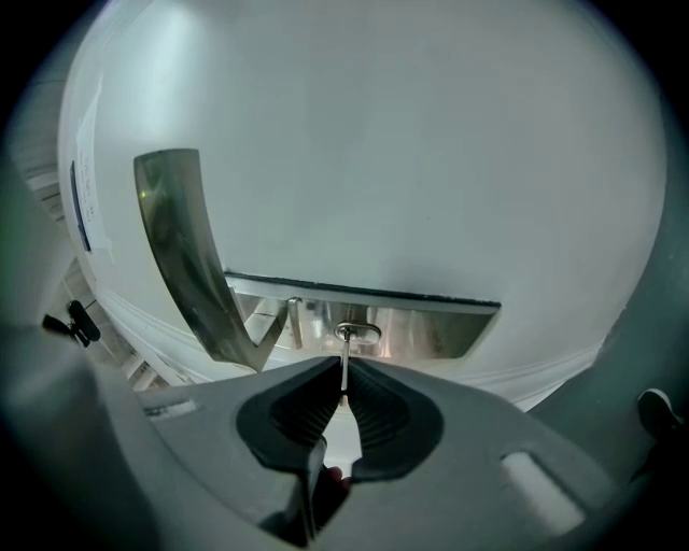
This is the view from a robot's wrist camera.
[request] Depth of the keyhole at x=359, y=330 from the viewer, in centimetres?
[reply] about 12.9cm
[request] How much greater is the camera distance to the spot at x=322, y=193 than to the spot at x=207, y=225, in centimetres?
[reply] about 2.9cm
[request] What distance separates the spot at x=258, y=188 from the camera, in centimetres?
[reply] about 8.7cm
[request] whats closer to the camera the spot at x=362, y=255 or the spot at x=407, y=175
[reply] the spot at x=407, y=175
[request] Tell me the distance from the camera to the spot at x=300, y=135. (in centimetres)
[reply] about 7.1cm
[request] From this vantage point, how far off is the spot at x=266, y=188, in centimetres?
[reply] about 8.7cm
